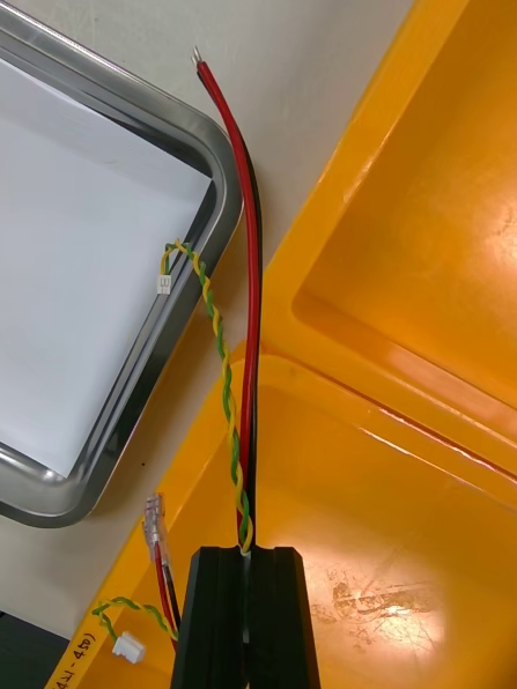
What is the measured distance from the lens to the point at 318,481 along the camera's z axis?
294 millimetres

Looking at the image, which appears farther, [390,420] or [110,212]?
[110,212]

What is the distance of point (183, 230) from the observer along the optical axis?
24.9 cm

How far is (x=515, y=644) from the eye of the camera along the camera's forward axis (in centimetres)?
33.2

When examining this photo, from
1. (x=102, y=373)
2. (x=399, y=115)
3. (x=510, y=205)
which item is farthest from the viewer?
(x=102, y=373)

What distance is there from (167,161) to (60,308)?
0.342 feet

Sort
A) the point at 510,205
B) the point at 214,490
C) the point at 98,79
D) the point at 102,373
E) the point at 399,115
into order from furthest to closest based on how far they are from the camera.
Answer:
the point at 214,490 > the point at 102,373 > the point at 510,205 > the point at 98,79 > the point at 399,115

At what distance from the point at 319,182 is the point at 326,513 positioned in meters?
0.214

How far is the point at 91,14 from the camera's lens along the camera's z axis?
0.726 ft

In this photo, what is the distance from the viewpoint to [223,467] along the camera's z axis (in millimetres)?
292

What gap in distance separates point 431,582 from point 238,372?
0.227 m

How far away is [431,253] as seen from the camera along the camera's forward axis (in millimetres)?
253

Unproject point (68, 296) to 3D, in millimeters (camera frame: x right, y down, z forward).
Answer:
(-110, -28, 261)

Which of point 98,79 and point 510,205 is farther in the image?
point 510,205

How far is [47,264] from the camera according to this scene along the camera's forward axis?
0.256 meters

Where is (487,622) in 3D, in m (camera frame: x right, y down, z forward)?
(0.163, 0.198, 0.326)

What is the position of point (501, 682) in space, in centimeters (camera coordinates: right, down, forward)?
(18.1, 25.2, 34.3)

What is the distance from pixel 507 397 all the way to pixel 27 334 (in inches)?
11.43

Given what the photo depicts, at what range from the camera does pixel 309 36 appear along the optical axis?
8.76 inches

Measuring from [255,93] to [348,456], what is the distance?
0.215 meters

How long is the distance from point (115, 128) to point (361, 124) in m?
0.132

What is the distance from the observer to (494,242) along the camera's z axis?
0.250m

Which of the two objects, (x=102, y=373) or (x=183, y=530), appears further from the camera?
(x=183, y=530)
